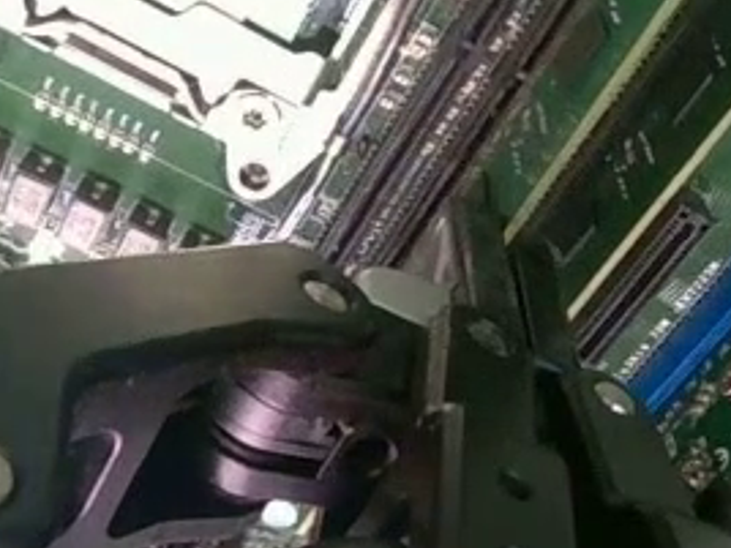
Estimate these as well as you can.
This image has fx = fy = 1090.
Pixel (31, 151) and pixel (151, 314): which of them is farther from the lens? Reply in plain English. The more distant is pixel (31, 151).
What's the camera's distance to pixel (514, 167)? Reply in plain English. The depth is 17.2 cm.
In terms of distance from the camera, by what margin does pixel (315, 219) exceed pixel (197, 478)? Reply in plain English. Pixel (315, 219) is 8.7 cm farther back.
